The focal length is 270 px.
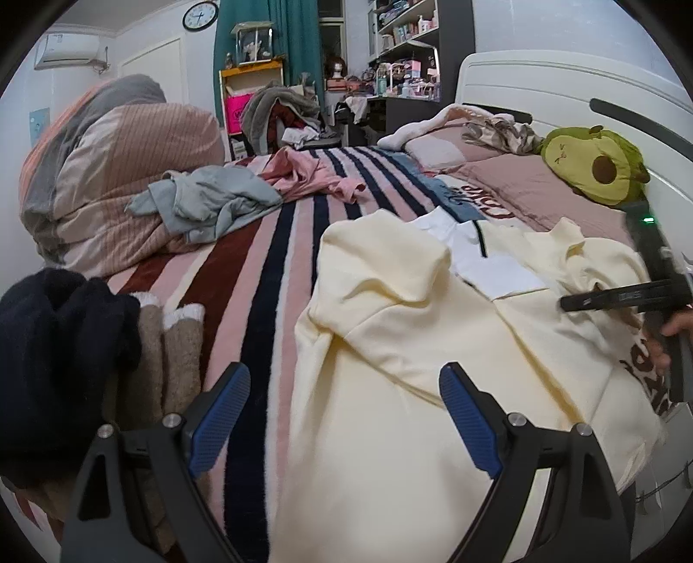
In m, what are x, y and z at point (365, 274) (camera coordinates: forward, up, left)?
(0.286, 0.020, -0.021)

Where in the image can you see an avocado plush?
(597, 164)

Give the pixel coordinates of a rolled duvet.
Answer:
[121, 173]

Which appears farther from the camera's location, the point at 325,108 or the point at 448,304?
the point at 325,108

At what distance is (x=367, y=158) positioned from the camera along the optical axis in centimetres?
93.5

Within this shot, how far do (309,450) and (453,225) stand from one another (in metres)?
0.393

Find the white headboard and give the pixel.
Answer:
[563,82]

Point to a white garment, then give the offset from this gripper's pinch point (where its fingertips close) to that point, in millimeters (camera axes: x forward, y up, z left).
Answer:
(489, 259), offset (225, 84, -216)

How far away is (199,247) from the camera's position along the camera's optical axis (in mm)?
424

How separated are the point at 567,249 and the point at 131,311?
1.864 ft

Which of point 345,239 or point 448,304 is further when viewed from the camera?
point 345,239

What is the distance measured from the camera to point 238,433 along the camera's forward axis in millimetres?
177

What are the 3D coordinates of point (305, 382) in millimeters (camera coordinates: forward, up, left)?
(189, -66, 30)

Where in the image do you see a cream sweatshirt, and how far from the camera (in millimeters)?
(412, 346), 234 millimeters

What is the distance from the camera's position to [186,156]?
0.458m

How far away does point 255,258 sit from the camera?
15.23 inches

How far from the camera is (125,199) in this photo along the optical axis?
14.07 inches

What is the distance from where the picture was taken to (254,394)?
207 mm

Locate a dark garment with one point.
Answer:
(56,338)

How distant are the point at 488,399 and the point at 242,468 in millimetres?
173

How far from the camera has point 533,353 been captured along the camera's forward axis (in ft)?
0.683

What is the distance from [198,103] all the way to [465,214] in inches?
117.14
